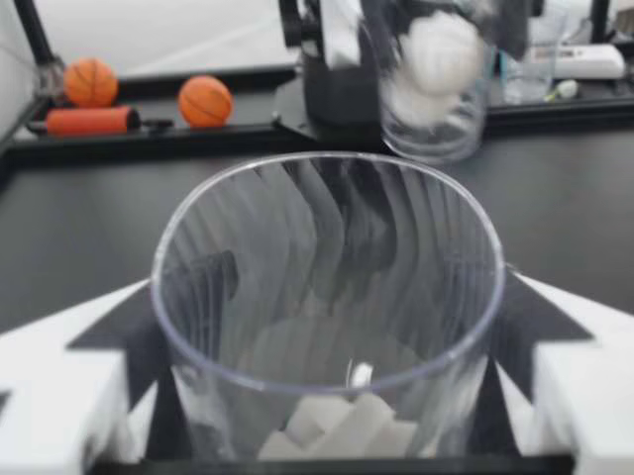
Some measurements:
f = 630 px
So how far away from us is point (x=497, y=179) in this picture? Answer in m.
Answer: 0.620 m
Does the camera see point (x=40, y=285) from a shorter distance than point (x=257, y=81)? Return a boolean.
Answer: true
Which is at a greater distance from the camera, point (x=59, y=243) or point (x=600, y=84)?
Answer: point (x=600, y=84)
